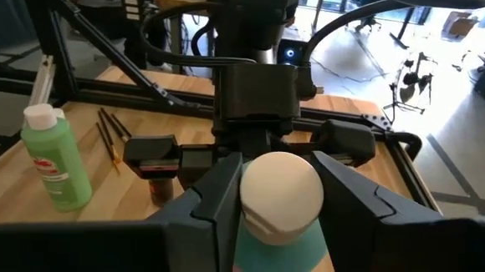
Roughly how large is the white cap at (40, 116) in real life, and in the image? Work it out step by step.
True size ≈ 3.1 cm
Opposite edges: (36, 104), (45, 129)
Size in the image = √((45 - 36)² + (129 - 104)²) = 27 px
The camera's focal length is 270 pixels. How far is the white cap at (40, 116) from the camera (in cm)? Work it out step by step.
Depth = focal length × true size / size in the image = 270 × 3.1 / 27 = 31.0 cm
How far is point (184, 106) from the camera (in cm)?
60.2
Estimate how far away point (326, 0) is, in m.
4.159
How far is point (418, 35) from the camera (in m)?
4.183
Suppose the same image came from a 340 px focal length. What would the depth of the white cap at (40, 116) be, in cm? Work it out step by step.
Depth = focal length × true size / size in the image = 340 × 3.1 / 27 = 39.0 cm
